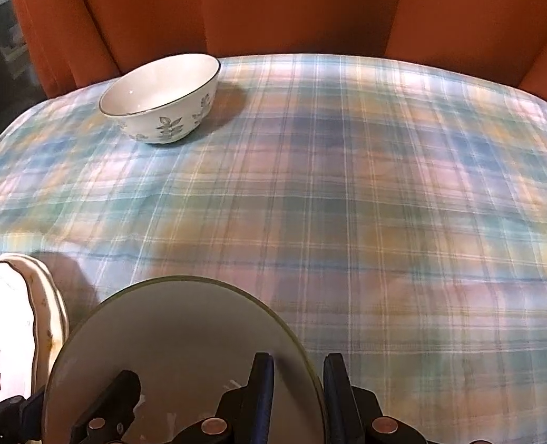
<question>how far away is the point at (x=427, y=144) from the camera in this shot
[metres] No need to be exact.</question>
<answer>0.31 metres</answer>
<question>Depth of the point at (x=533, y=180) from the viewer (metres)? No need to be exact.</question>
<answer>0.27 metres</answer>
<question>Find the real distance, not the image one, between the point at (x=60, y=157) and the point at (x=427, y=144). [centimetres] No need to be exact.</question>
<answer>43 centimetres</answer>
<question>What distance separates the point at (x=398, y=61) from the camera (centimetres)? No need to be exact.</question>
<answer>40 centimetres</answer>
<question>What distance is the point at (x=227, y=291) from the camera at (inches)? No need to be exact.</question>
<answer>5 inches</answer>
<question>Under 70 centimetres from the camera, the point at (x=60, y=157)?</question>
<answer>Yes</answer>
